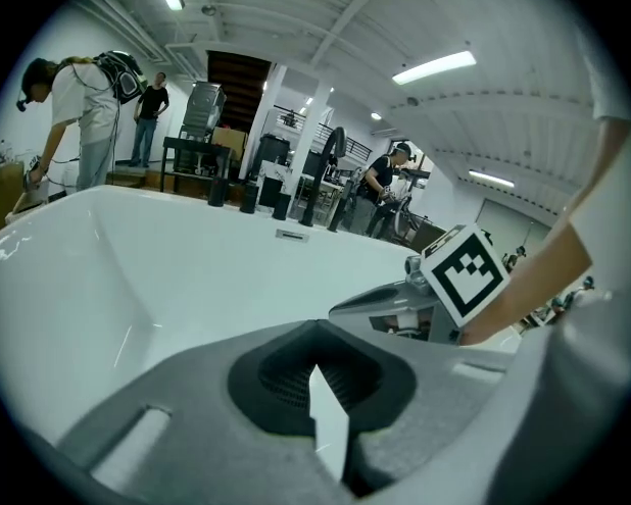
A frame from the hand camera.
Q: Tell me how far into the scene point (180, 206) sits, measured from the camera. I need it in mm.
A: I'd estimate 352 mm.
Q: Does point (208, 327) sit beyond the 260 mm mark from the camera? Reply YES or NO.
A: YES
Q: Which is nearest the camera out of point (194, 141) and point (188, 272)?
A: Pretty sure it's point (188, 272).
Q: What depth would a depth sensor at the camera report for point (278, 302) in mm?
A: Somewhere near 583 mm.
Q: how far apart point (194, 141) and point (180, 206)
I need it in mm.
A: 2159 mm
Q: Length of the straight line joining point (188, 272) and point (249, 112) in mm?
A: About 4558 mm.
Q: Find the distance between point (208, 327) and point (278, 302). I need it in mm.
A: Best guess: 306 mm.
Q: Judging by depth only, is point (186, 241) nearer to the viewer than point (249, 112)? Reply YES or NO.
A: YES
